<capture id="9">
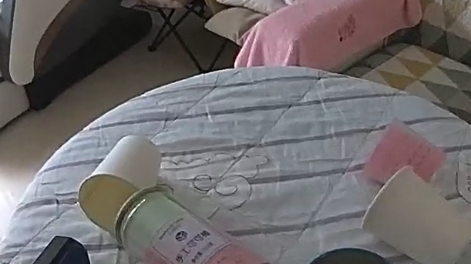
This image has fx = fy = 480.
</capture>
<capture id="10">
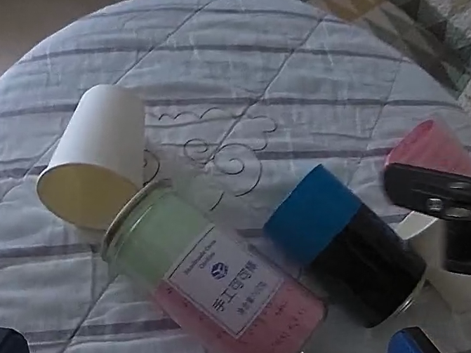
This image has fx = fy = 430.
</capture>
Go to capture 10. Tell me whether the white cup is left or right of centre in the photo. Left.
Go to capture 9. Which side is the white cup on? Right.
